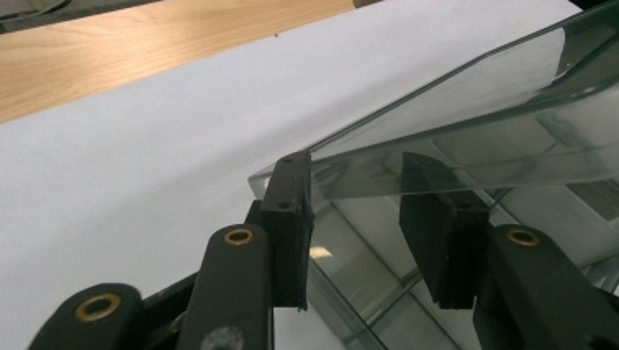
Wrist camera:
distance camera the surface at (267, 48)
10.8in

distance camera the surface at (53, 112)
8.1in

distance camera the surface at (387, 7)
13.6in

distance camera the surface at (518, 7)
15.7in

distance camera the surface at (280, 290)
3.2in

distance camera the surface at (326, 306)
6.3in

